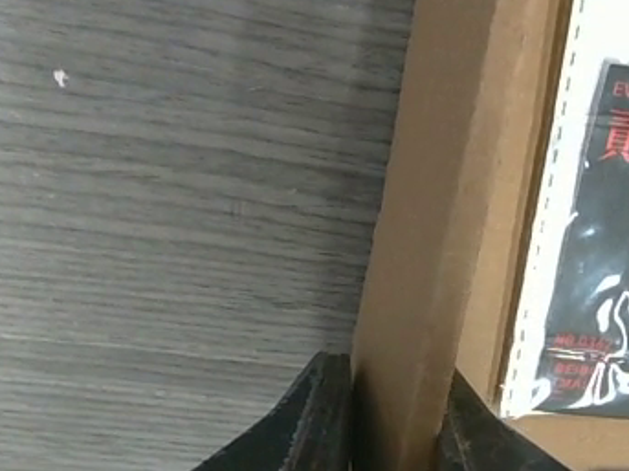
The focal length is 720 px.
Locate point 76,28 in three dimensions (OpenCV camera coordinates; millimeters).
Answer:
(-44, -38, 143)

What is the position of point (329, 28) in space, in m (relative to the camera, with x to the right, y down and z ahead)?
(0.003, -0.041, 0.146)

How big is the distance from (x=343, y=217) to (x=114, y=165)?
0.154ft

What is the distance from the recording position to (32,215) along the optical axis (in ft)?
0.494

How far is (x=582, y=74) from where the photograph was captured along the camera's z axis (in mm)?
147

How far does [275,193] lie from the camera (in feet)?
0.502

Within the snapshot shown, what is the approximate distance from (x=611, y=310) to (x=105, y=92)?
0.118m

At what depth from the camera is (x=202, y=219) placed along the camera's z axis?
0.503 feet

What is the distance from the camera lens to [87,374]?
15.9 cm

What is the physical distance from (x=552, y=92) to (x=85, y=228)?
100 millimetres

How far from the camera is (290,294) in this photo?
15.8 cm

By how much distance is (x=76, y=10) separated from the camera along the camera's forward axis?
0.142m

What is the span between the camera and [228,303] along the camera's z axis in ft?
0.518

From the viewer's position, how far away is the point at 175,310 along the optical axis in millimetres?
157

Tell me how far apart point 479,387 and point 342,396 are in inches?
2.33

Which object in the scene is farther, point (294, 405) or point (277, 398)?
point (277, 398)

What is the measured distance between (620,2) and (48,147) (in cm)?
11.8

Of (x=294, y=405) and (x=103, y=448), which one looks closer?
(x=294, y=405)

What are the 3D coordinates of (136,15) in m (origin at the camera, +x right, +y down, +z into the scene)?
(-0.033, -0.041, 0.143)

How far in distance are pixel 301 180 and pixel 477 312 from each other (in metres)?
0.049

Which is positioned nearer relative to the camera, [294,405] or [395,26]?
[294,405]
